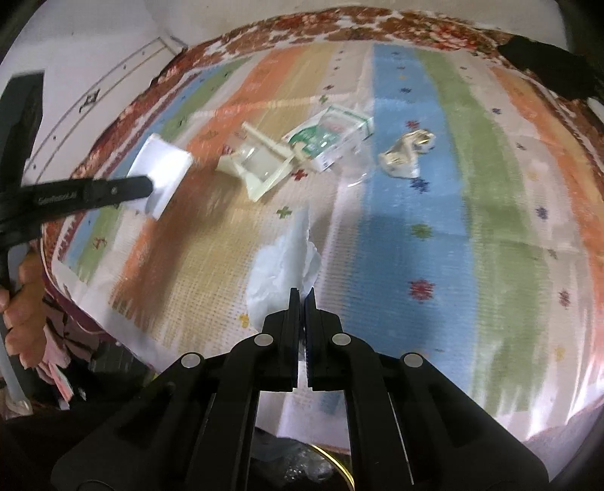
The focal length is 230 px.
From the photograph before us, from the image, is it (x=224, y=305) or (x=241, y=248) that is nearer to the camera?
(x=224, y=305)

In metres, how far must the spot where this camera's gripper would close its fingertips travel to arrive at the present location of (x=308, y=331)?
0.042

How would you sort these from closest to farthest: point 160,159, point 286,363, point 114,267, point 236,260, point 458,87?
point 286,363 < point 160,159 < point 236,260 < point 114,267 < point 458,87

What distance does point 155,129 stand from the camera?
0.488 m

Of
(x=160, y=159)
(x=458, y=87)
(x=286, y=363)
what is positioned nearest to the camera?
(x=286, y=363)

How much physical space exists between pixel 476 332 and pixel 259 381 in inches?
7.21

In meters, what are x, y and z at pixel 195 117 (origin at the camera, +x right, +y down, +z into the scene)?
(-0.235, -0.275, 0.435)

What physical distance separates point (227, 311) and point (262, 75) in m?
0.547

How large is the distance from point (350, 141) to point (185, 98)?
0.584 metres

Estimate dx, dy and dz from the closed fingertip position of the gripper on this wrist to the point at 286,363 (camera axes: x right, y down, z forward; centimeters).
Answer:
(-0.5, 0.5, -5.9)

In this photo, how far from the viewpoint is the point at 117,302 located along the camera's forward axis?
0.242 m

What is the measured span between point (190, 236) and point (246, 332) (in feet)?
0.467

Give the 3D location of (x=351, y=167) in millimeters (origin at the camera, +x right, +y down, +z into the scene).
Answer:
(60, -82, 256)

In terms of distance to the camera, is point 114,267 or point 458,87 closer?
point 114,267

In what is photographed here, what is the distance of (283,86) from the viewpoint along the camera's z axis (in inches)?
16.10

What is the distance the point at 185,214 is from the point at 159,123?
43.1 cm

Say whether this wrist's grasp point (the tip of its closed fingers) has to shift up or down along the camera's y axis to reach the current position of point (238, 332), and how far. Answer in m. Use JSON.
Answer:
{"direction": "down", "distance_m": 0.047}

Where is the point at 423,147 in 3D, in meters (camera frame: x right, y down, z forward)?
(0.145, -0.107, 0.229)

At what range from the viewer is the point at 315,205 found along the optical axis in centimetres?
24.1

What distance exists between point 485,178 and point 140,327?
458 millimetres

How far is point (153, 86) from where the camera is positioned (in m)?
0.731

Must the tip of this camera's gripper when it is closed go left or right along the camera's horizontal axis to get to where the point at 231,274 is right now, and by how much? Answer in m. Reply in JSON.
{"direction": "left", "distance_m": 0.069}

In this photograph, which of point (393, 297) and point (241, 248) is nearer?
point (393, 297)

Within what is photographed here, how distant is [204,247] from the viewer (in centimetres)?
24.8

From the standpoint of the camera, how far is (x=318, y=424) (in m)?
0.140

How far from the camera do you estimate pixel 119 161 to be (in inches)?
18.30

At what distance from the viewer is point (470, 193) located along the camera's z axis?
0.207 m
